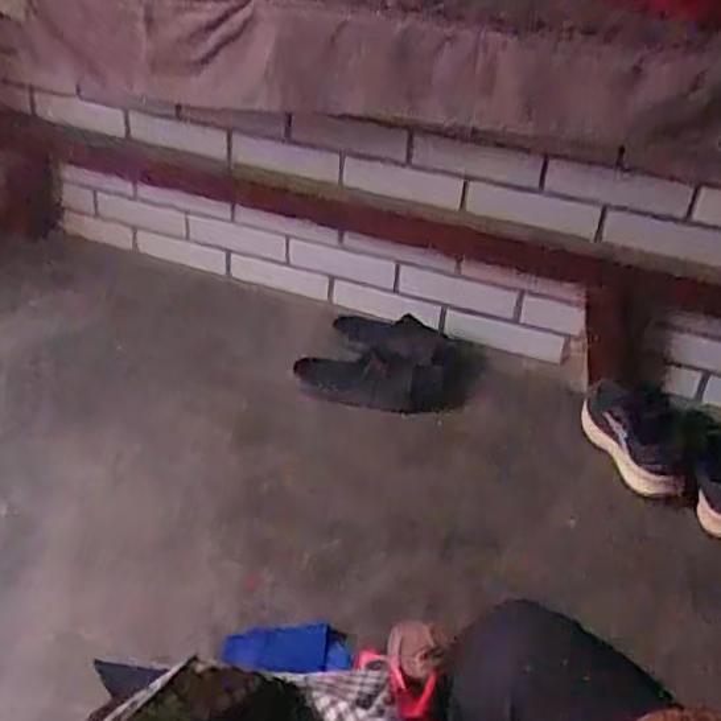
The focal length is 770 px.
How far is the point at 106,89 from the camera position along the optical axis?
1.489m

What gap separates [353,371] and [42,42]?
84.0 cm

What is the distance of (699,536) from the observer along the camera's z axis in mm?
1177

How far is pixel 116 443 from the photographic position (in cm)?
117.9

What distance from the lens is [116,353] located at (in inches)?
52.52

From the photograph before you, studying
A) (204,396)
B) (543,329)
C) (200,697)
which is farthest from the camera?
(543,329)

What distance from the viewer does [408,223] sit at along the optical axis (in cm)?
136.4

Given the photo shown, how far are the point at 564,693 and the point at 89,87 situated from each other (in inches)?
53.31

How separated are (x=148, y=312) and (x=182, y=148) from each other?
0.393 metres

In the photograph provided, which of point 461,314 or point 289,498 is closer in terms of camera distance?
point 289,498

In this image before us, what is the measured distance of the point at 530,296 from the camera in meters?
1.416

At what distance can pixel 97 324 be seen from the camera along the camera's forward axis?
4.850 ft

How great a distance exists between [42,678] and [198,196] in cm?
100.7

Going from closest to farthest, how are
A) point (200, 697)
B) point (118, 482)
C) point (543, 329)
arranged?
point (200, 697)
point (118, 482)
point (543, 329)

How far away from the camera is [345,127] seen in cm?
137.9

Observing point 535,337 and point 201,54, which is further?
point 535,337

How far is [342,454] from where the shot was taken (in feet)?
4.010

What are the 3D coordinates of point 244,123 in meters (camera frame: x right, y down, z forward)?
(-0.205, -0.421, 1.368)

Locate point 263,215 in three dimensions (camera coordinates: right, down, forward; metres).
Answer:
(-0.190, -0.283, 1.508)

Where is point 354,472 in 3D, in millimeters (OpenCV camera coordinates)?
(-9, 177, 1220)

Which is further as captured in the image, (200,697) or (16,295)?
(16,295)

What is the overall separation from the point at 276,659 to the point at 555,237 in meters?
0.756

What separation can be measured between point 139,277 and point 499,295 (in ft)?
2.264
